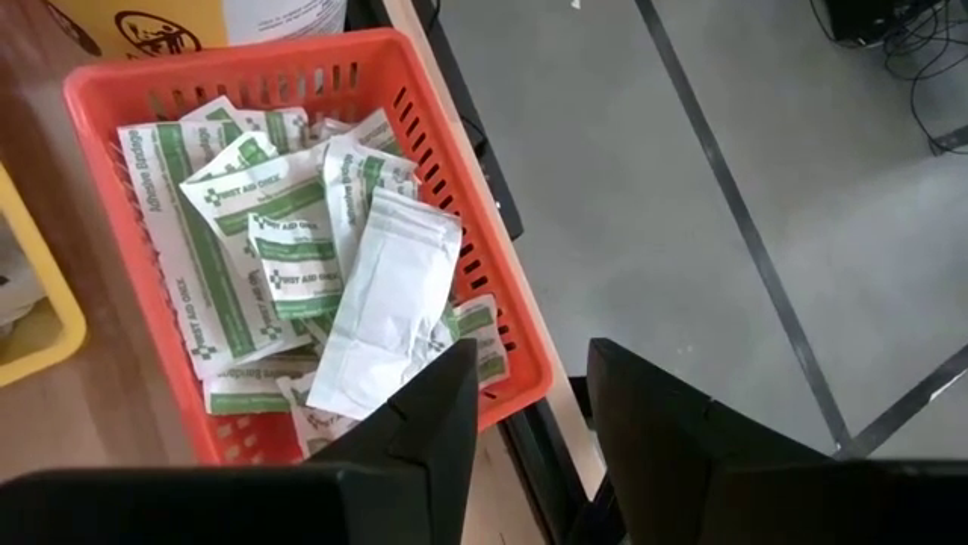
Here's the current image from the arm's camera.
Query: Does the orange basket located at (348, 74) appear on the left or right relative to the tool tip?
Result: left
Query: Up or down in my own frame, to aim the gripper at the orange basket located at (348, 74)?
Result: up
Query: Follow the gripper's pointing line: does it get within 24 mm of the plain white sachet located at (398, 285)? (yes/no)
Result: no
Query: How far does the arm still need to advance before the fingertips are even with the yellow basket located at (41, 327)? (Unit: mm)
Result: 53 mm
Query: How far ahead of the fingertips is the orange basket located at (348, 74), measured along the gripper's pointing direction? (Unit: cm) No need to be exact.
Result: 11 cm
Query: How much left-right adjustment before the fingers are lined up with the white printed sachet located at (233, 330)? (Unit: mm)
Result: 91 mm left
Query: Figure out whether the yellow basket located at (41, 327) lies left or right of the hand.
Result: left
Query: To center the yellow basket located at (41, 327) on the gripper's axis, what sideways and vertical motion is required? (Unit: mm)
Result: 166 mm left, 21 mm down
